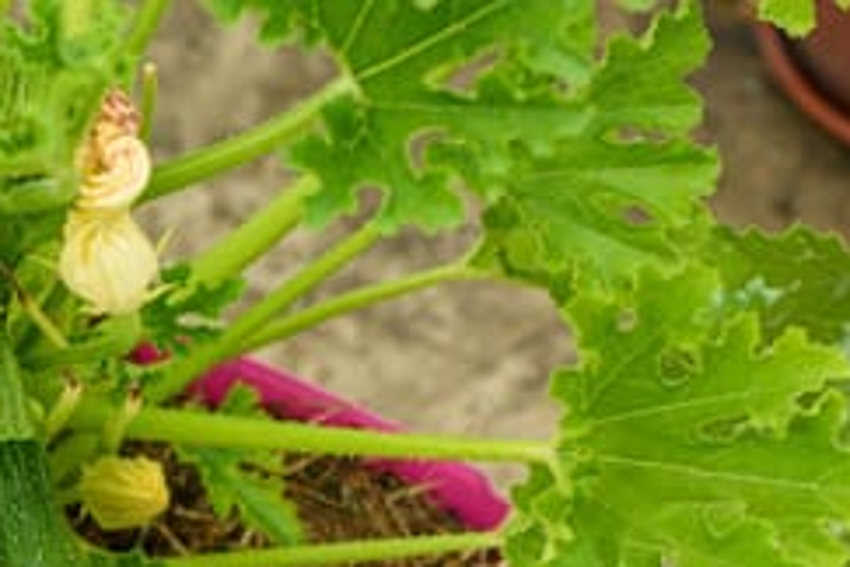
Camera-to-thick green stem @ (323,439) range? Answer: It's about 4.4 feet away.
